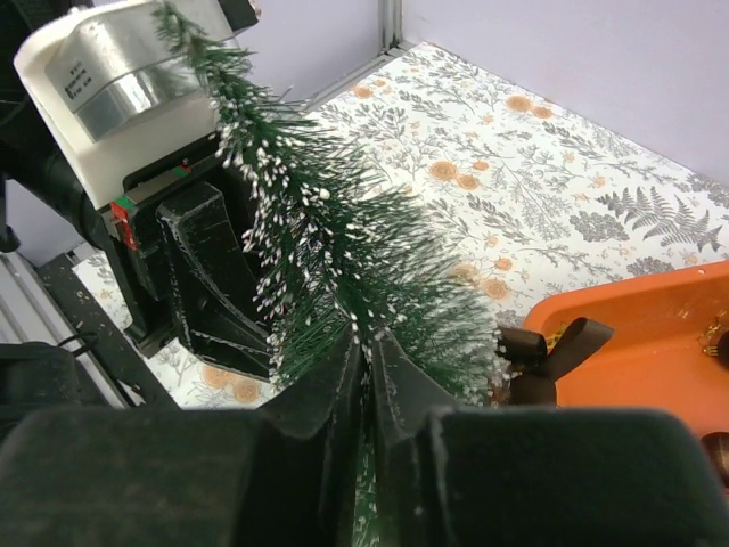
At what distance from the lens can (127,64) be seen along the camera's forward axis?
0.368ft

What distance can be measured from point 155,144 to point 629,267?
562 mm

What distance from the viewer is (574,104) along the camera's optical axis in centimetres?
70.0

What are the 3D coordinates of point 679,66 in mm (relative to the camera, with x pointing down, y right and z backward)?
(-271, 397, -564)

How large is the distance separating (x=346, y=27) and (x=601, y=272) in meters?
0.596

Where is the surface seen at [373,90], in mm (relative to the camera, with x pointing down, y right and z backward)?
(-319, 7, -755)

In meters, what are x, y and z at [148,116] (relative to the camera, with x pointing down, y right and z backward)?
(-0.050, -0.068, -0.136)

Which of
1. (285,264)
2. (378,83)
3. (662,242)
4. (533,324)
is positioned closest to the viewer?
(285,264)

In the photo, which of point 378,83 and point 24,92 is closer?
point 24,92

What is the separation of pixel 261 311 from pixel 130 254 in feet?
0.183

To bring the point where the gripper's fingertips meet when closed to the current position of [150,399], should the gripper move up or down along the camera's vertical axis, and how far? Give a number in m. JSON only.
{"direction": "down", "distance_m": 0.113}

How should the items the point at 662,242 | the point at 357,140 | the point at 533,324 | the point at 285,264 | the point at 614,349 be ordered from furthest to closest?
the point at 357,140 > the point at 662,242 > the point at 614,349 > the point at 533,324 > the point at 285,264

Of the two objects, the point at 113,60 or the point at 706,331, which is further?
the point at 706,331

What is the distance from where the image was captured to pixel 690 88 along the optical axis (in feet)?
1.870

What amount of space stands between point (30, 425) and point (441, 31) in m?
0.897

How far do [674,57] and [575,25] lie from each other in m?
0.137

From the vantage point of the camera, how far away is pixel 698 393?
45.4 centimetres

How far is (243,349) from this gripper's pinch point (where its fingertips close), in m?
0.086

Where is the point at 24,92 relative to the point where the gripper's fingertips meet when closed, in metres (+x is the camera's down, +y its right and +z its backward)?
(-0.093, -0.135, -0.026)

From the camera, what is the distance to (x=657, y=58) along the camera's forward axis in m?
0.575

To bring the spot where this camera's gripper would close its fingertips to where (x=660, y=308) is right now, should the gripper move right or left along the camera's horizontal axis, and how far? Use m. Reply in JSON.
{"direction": "right", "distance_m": 0.288}

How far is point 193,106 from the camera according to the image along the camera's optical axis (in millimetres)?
147

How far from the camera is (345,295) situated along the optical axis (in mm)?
141

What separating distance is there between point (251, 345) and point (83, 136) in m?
0.110

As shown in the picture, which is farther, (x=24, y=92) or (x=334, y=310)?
(x=24, y=92)

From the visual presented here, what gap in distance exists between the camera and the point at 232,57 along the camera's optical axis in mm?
125

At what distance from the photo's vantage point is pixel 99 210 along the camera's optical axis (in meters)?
0.150
